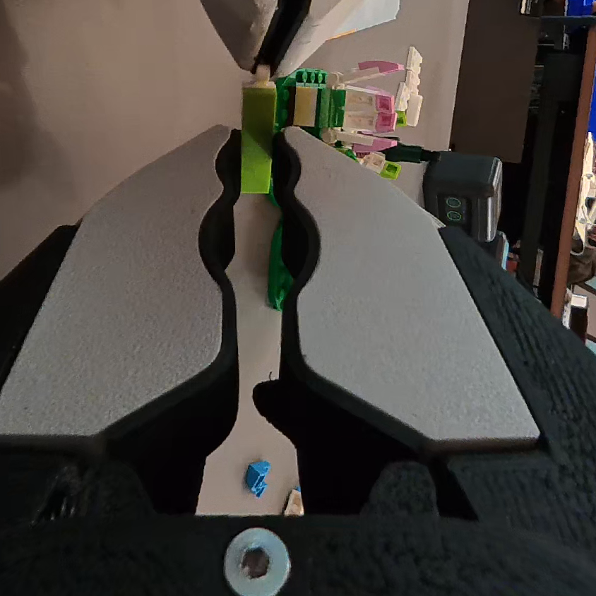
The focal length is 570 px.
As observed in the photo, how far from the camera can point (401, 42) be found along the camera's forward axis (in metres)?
0.363

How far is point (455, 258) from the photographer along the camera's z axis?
0.092 meters

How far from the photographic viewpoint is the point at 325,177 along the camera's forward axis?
105mm

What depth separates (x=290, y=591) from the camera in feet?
0.183

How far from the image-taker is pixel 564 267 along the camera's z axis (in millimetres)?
1721

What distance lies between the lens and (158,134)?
0.163m
